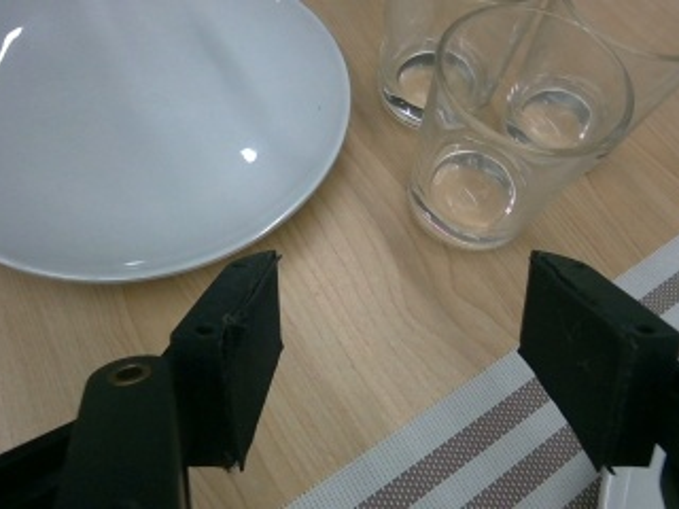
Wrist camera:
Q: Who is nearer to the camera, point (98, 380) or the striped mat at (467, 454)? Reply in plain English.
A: Between point (98, 380) and the striped mat at (467, 454), the one more in the foreground is point (98, 380).
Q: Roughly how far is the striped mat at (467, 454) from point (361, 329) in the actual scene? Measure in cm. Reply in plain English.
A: As the crow flies, the striped mat at (467, 454) to point (361, 329) is 6.7 cm.
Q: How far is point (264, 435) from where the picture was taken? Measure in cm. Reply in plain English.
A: Point (264, 435) has a depth from the camera of 18.5 cm.
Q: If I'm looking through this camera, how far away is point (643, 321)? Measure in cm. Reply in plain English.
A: Point (643, 321) appears at a camera distance of 6.9 cm.
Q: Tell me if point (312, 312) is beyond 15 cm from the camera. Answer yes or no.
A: Yes
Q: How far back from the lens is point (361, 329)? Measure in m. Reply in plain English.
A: The depth of point (361, 329) is 0.206 m.
